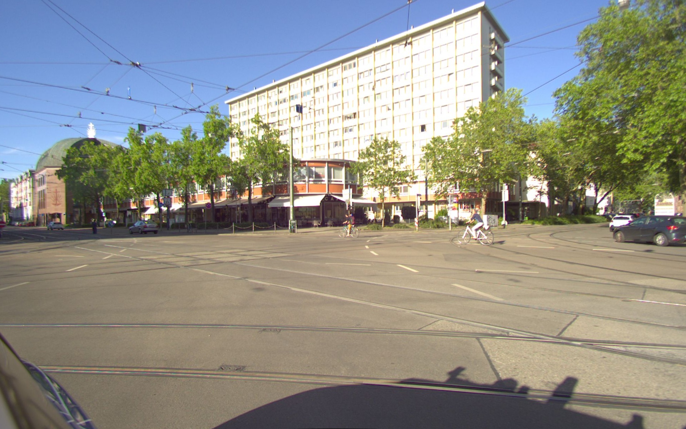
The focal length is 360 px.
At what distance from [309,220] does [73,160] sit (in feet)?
200

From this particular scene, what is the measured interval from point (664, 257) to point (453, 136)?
4785 cm

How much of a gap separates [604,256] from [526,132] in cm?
3798

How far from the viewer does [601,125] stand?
29545 mm

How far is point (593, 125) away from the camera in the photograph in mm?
28282

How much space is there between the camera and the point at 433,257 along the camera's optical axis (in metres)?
9.16

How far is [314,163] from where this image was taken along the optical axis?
42498 millimetres

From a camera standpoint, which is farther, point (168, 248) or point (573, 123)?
point (573, 123)

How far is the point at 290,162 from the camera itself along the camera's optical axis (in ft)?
117

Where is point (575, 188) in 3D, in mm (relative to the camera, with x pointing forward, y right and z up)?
(64250, 42938, 4323)

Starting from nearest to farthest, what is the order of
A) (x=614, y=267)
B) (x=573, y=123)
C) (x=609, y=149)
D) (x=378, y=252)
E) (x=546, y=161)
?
(x=614, y=267) < (x=378, y=252) < (x=573, y=123) < (x=609, y=149) < (x=546, y=161)

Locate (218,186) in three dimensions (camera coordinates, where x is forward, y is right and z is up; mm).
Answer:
(53131, -17835, 3887)

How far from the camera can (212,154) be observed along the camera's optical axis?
151 ft

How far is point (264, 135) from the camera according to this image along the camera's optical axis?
4083cm

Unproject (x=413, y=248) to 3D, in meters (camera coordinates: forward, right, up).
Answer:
(11.61, 2.48, -1.11)

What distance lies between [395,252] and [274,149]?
3184 centimetres

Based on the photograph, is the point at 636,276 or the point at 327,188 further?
the point at 327,188

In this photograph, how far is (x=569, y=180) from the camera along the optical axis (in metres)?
61.0

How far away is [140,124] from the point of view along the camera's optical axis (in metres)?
65.1

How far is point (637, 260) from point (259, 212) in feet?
178

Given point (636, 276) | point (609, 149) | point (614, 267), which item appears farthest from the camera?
point (609, 149)

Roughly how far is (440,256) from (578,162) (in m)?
60.4

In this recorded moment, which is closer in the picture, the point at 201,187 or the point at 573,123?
the point at 573,123
